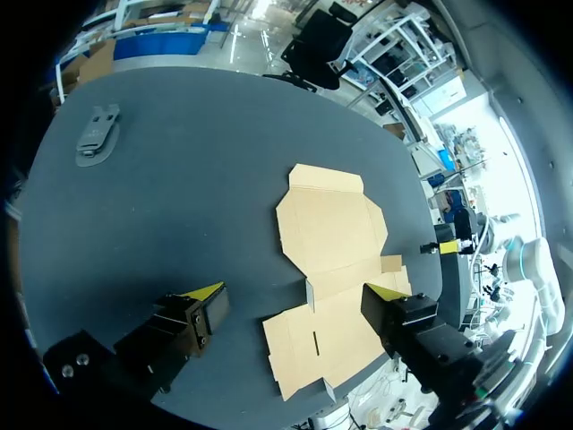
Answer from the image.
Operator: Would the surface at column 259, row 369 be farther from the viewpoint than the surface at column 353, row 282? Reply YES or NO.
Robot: NO
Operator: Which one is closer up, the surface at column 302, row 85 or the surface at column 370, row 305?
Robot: surface at column 370, row 305
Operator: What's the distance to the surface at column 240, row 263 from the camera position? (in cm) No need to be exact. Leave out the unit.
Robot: 22
